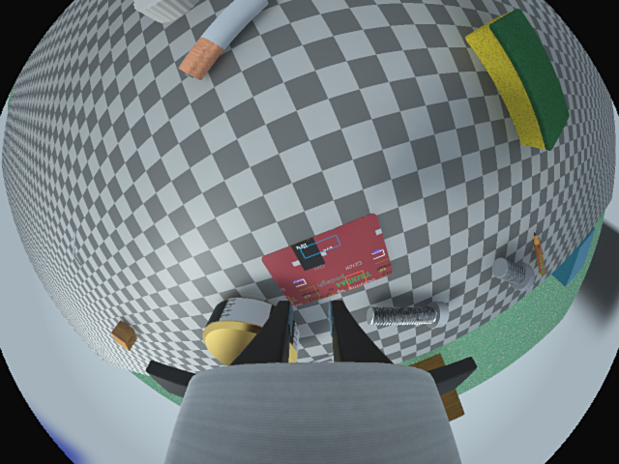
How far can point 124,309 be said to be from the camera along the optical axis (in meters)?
0.192

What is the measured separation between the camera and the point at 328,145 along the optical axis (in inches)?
4.40

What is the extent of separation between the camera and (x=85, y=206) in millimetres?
127

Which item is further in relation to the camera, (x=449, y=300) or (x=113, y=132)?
(x=449, y=300)

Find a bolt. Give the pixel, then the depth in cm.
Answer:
[409,315], 14.7 cm

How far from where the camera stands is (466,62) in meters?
0.078

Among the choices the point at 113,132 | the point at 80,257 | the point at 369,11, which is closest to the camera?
the point at 369,11

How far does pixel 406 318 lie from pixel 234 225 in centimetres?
15.2

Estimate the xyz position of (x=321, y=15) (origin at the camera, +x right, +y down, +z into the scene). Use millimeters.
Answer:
(7, -131, 75)

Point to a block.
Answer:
[124,335]

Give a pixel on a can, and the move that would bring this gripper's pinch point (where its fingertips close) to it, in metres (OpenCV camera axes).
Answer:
(240,328), offset (-0.050, 0.034, 0.039)

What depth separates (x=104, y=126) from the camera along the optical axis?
9.6cm

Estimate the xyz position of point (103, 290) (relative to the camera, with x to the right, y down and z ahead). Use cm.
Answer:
(-29.9, 8.5, 18.1)

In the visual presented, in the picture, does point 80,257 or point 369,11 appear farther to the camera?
point 80,257

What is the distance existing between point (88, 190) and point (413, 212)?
301mm

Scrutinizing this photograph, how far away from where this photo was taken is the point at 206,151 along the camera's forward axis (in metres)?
0.113

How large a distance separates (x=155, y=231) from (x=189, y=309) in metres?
0.088

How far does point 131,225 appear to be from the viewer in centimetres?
13.6

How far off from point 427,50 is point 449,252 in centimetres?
15.2

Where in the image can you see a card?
[331, 261]

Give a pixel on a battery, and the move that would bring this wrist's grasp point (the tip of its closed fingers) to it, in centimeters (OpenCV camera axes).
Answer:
(220, 36), offset (-5.0, -14.3, -2.3)

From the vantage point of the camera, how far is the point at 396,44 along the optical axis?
8.1cm

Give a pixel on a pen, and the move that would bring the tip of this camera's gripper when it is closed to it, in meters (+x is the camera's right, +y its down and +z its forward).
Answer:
(539, 254), offset (0.273, -0.008, 0.041)
